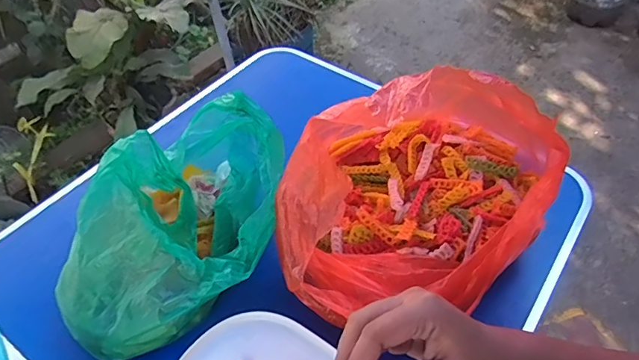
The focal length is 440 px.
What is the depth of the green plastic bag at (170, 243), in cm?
46.9
